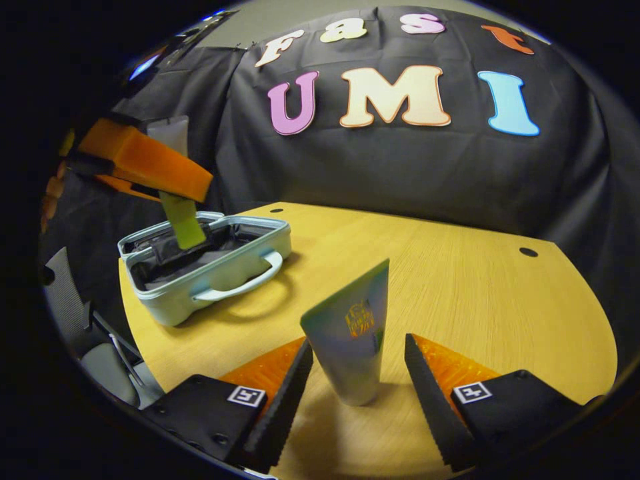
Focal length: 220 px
In camera coordinates, the point at (212, 223) has a depth of 19.4 in.
The range from the camera to the point at (463, 305) is 9.5 in.
In this photo, of the point at (243, 247) and the point at (222, 331), the more distant one is the point at (243, 247).
The real-world distance between the point at (222, 331) and the point at (335, 229) is approximately 16.5 in.
The distance from the camera to the point at (492, 264) comes out to 12.9 in.
The image puts the point at (317, 299) at a depth of 12.2 in.
